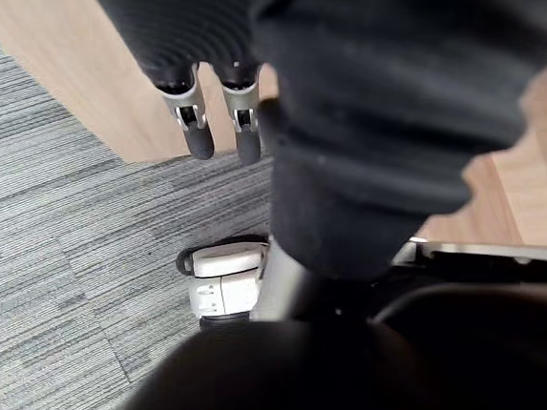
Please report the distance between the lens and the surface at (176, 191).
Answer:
61.4 cm.
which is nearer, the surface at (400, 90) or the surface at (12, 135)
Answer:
The surface at (400, 90).
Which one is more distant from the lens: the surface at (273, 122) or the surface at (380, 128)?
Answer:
The surface at (273, 122).
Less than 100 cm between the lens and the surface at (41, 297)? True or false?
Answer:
True.
